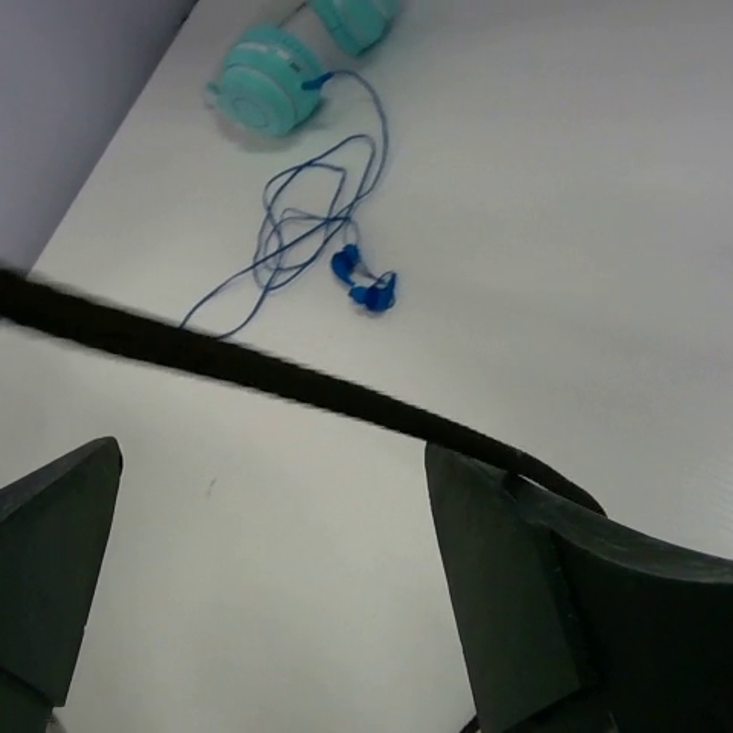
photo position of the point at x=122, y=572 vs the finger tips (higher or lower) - Lower.
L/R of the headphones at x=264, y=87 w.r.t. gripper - Left.
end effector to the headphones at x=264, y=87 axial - 38.0 cm.
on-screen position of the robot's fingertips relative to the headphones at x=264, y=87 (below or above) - Below.
